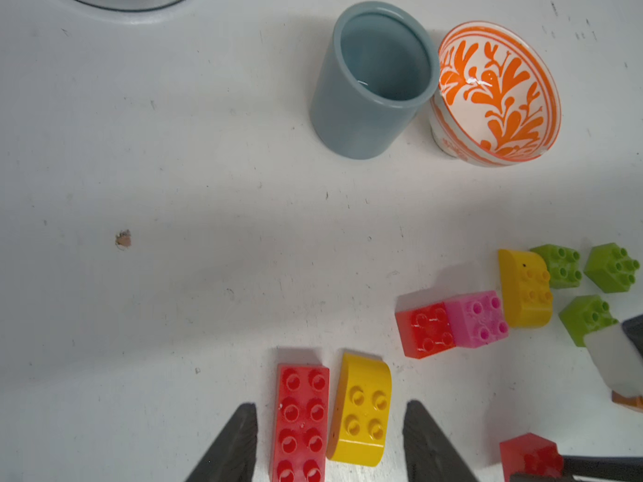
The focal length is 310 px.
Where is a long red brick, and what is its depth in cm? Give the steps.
Pixel: (298, 426)
Edges: (276, 426), (328, 429)
Size in the image = √((328 - 276)² + (429 - 426)²) = 52 px
Physical size ≈ 3.3 cm
Distance = focal length · physical size / size in the image = 310 · 3.3 / 52 = 19.7 cm
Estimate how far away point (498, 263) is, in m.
0.278
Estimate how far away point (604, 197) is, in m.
0.331
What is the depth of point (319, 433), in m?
0.194
